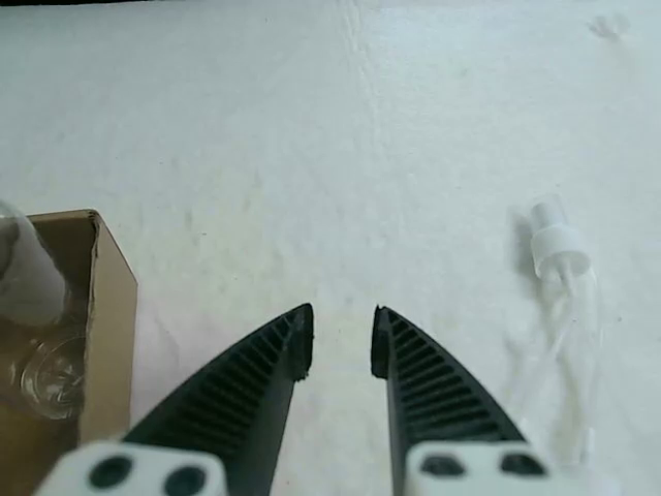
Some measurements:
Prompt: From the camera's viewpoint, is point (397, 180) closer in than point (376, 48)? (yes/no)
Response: Yes

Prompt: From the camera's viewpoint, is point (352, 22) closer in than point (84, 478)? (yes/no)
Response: No

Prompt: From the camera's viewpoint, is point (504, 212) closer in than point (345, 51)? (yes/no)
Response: Yes

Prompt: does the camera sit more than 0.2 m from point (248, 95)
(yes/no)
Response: Yes

